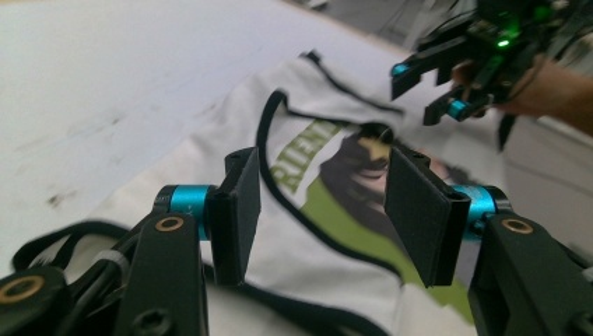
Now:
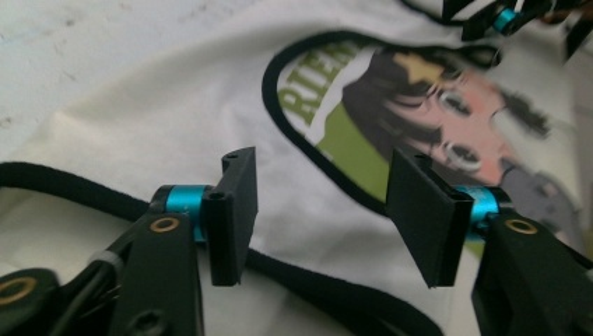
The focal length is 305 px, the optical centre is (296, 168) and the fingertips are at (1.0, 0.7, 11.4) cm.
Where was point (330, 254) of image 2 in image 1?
[310, 287]
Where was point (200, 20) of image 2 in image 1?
[209, 116]
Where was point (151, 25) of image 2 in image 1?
[174, 121]
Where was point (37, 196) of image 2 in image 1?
[101, 241]
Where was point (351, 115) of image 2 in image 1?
[327, 186]
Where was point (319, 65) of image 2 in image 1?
[301, 147]
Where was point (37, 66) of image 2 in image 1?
[92, 154]
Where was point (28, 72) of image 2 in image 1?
[87, 158]
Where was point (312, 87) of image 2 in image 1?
[296, 164]
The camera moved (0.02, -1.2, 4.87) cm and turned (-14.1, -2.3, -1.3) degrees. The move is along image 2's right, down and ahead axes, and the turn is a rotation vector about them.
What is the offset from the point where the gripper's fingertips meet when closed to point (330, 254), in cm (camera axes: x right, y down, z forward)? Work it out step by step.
Same point in image 1: (310, 287)
Lens distortion: small
With the camera's turn undone = (310, 287) rotated by (14.1, 2.3, 1.3) degrees = (319, 207)
Parallax in y = 207 - 254 = -47 px
Pixels from centre = 207 - 168 = 39 px
Depth = (focal length * move down - pixels from centre * move ahead) / parallax = (305 * (-1.2) - 39 * 4.87) / (-47) = (-366 - 189.93) / (-47) = -555.93 / (-47) = 11.8 cm
Right of the camera = (x - centre x) * depth / focal length = (330 - 296) * 11.8 / 305 = 1.3 cm
Down from the camera = (y - centre y) * depth / focal length = (254 - 168) * 11.8 / 305 = 3.3 cm
From the fingertips = (right, down, depth) - fingertips = (1.3, 3.3, 11.8) - (1.0, 0.7, 11.4) = (0.3, 2.6, 0.4) cm
Would the fingertips close on that exact spot? no
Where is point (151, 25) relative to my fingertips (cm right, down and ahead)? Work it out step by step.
Same point in image 1: (174, 121)
Lens distortion: small
With the camera's turn undone = (174, 121) rotated by (14.1, 2.3, 1.3) degrees = (182, 38)
Parallax in x = 182 - 151 = 31 px
Pixels from centre = 182 - 296 = -114 px
Depth = (focal length * move right - pixels from centre * move ahead) / parallax = (305 * 0.02 - (-114) * 4.87) / 31 = (6.1 - (-555.18)) / 31 = 561.28 / 31 = 18.1 cm
Right of the camera = (x - centre x) * depth / focal length = (151 - 296) * 18.1 / 305 = -8.6 cm
Down from the camera = (y - centre y) * depth / focal length = (25 - 168) * 18.1 / 305 = -8.5 cm
From the fingertips = (right, down, depth) - fingertips = (-8.6, -8.5, 18.1) - (1.0, 0.7, 11.4) = (-9.6, -9.2, 6.7) cm
Would the fingertips close on that exact spot? no
